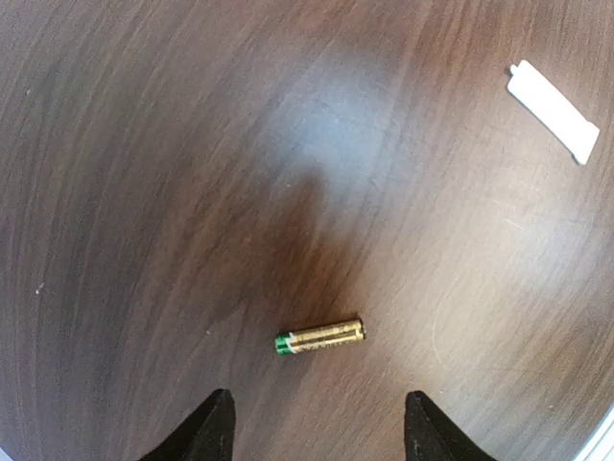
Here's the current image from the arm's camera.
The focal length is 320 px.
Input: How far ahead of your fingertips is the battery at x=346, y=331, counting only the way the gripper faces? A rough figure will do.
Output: Around 6 cm
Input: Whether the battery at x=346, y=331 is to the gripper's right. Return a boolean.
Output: True
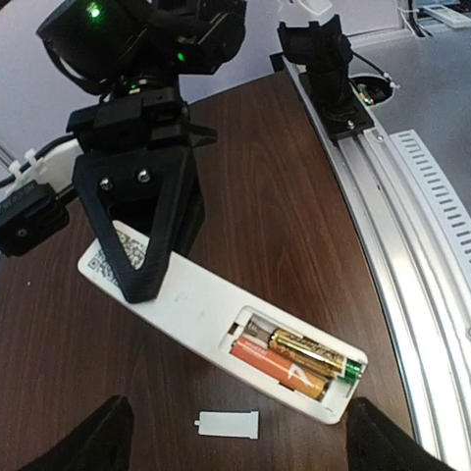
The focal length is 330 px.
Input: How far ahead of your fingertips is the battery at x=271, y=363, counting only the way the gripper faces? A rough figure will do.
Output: Around 4 cm
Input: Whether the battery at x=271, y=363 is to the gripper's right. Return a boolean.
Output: True
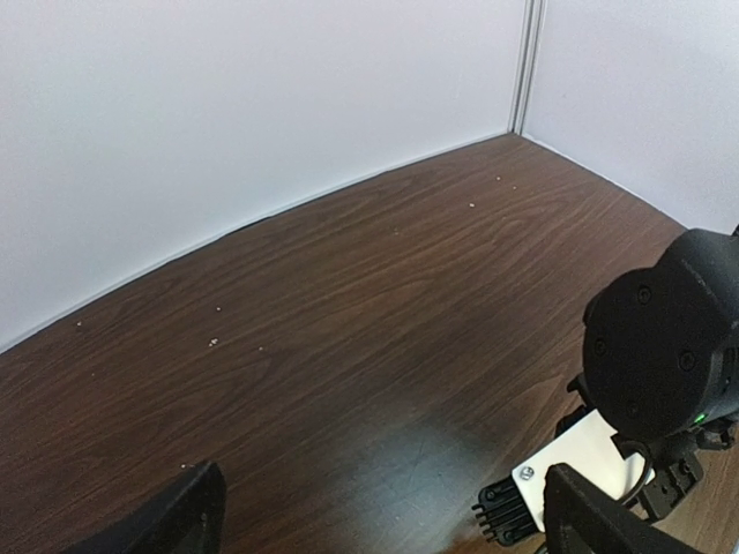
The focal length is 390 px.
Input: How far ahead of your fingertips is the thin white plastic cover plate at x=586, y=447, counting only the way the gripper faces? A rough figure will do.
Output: Around 6 cm
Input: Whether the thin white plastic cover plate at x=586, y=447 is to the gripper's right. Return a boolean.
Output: True
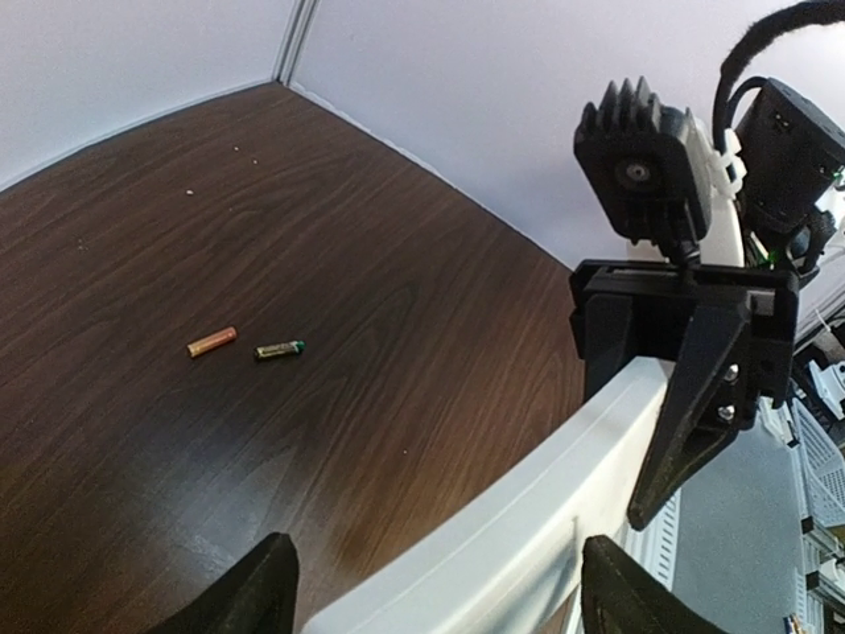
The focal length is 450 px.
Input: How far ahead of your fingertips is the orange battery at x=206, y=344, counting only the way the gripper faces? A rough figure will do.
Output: Around 23 cm
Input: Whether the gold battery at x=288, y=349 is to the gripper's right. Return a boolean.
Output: False
